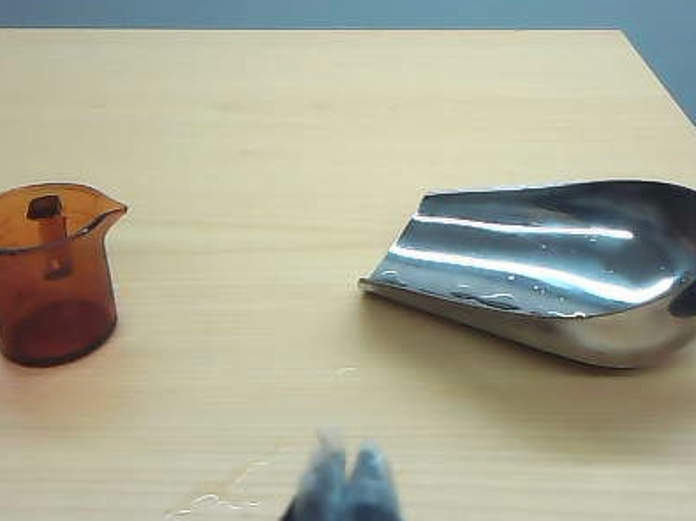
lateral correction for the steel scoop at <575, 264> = right
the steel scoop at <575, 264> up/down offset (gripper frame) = 0.175 meters down
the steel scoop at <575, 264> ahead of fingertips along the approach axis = 0.252 meters
